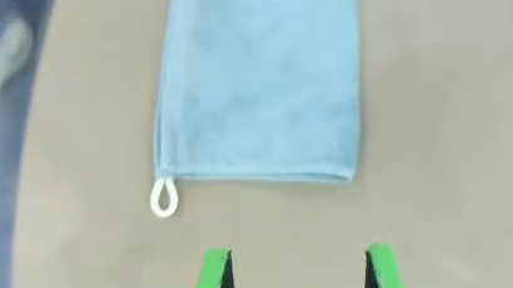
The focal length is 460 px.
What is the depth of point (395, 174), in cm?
40.4
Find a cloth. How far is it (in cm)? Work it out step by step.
Position in the image: (260, 94)
Edges: (165, 37), (358, 46)
Size in pixels = √((358 − 165)² + (46 − 37)²) = 193 px
Physical size ≈ 18.1 cm
Distance = focal length × physical size ÷ size in pixels = 460 × 18.1 ÷ 193 = 43.1 cm
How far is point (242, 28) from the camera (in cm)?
41.1
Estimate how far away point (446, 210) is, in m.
0.404
